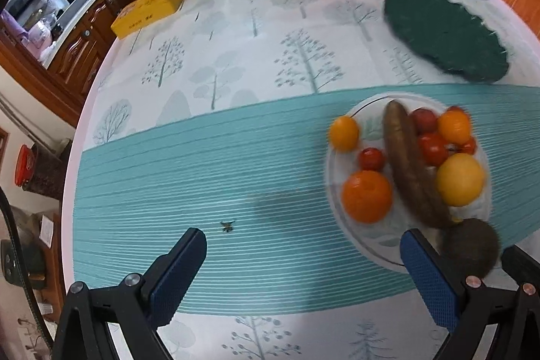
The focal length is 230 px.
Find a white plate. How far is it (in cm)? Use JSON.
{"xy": [376, 240], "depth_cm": 20.3}
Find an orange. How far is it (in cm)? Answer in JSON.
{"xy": [366, 191], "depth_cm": 18.5}
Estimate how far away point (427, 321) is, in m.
0.167
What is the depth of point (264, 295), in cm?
19.2
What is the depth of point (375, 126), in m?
0.245
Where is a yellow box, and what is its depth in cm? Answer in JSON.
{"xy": [161, 2], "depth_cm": 34.9}
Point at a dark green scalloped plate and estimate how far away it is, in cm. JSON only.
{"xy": [437, 28], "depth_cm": 29.5}
